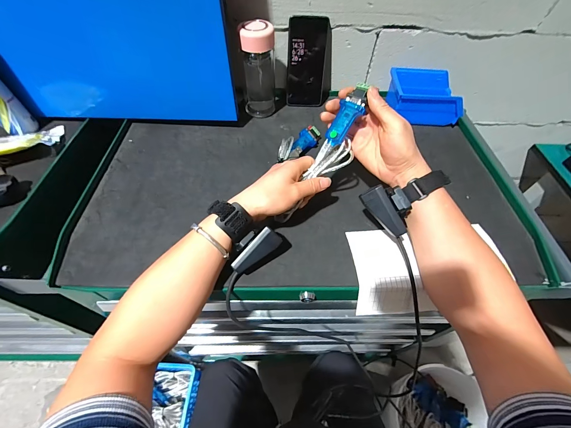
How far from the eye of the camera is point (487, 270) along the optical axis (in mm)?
295

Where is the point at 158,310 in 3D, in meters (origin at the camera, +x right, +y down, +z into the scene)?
(-0.134, 0.102, 0.279)

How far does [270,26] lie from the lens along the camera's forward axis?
17.97 inches

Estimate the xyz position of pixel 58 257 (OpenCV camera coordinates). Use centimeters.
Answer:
(-30.4, 5.8, 35.3)

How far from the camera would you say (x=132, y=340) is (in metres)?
0.267

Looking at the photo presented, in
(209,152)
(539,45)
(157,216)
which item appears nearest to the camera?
(157,216)

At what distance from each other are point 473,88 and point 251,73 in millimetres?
649

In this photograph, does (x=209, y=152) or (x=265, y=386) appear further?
(x=265, y=386)

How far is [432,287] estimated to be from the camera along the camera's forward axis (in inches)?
12.83

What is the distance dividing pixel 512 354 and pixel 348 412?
1.561 feet

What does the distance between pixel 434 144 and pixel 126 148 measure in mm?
591

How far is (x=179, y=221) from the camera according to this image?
1.320 feet

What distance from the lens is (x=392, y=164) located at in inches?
13.34

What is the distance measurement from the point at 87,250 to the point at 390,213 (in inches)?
16.18

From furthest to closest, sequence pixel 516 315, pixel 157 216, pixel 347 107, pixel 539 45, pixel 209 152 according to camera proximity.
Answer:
1. pixel 539 45
2. pixel 209 152
3. pixel 157 216
4. pixel 347 107
5. pixel 516 315

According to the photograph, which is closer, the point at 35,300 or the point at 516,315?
the point at 516,315

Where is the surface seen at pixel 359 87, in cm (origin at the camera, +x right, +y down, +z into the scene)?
(9.6, -16.4, 34.3)

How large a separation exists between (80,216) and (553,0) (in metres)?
0.903

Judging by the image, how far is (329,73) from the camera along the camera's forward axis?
59.4cm

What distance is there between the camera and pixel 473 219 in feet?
1.369

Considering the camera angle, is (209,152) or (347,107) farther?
(209,152)

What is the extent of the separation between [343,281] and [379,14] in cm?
50.7

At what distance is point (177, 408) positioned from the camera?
78.5 cm
